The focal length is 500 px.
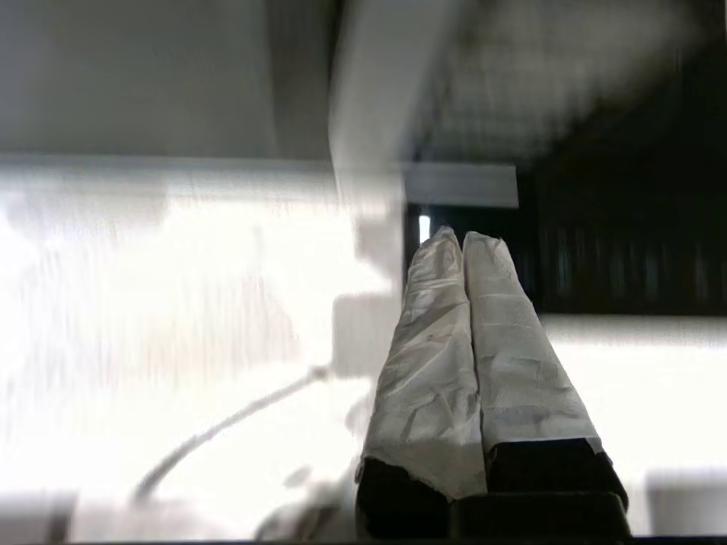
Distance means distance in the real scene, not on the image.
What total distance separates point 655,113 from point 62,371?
18.17 inches

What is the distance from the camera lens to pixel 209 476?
0.980 ft

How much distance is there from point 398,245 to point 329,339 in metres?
0.080

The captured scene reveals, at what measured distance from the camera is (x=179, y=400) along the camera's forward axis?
1.006 ft

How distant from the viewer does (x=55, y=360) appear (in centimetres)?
30.4

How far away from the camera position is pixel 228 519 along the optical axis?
0.976 feet

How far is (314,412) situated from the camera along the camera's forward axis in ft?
1.030

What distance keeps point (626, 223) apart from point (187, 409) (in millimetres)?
337

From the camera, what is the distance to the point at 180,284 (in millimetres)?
325

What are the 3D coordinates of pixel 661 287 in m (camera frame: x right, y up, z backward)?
(0.230, -0.011, -0.358)

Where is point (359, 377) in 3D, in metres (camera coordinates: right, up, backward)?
(-0.002, -0.068, -0.322)

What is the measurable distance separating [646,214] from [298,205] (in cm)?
26.9

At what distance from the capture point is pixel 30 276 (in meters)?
0.315

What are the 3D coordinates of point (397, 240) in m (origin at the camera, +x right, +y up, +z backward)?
(0.025, 0.023, -0.345)

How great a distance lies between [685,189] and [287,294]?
0.328 m

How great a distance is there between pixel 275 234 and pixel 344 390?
4.47 inches

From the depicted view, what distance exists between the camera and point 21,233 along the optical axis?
0.320 metres

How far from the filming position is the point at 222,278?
0.329 metres
